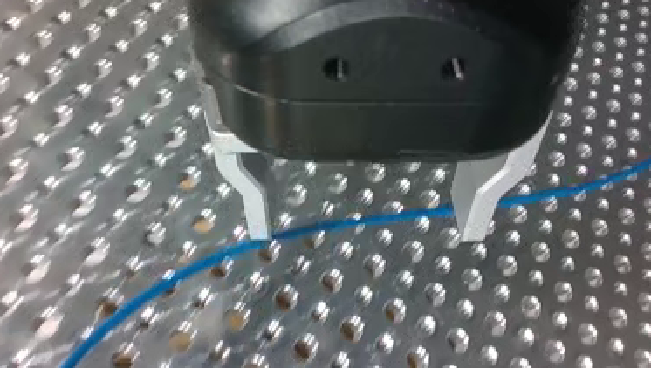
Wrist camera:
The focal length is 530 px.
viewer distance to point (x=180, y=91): 23.4 cm.
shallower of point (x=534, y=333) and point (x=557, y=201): Point (x=534, y=333).
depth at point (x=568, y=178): 26.8 cm.
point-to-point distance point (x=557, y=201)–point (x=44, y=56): 24.2 cm.
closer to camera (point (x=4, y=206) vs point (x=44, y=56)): Point (x=4, y=206).
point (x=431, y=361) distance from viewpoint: 20.5 cm.
